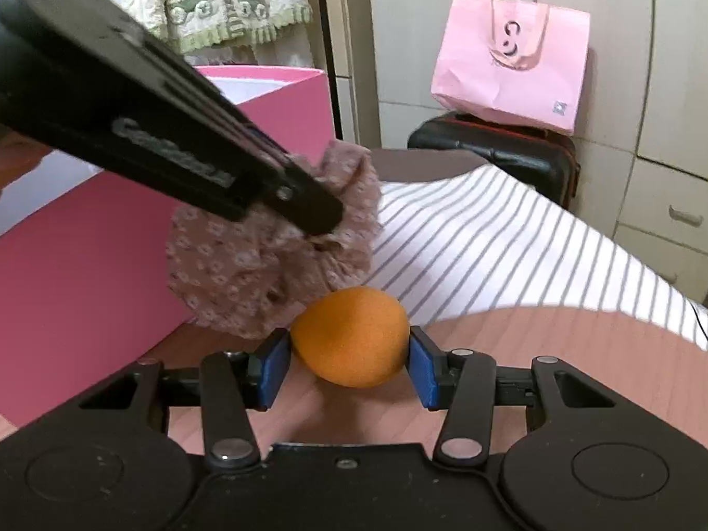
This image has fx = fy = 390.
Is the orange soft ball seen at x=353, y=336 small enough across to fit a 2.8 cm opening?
no
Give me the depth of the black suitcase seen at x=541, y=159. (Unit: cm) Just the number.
66.2
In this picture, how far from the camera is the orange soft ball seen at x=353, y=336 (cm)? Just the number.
13.1
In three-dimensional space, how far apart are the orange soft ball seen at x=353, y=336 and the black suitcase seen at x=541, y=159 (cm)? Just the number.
67.8
